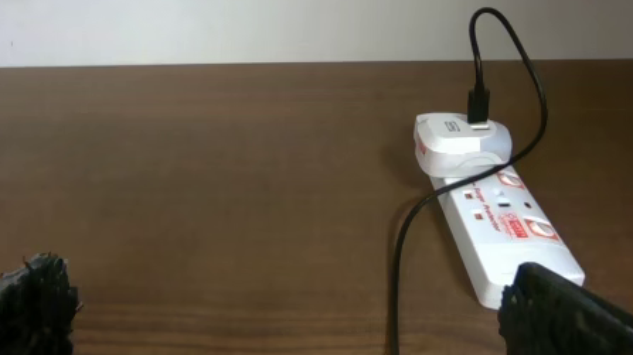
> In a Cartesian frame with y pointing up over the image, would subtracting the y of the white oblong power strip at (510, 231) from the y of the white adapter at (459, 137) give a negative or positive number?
positive
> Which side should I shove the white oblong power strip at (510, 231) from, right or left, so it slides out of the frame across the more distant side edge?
right
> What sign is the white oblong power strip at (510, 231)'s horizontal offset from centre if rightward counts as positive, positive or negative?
positive
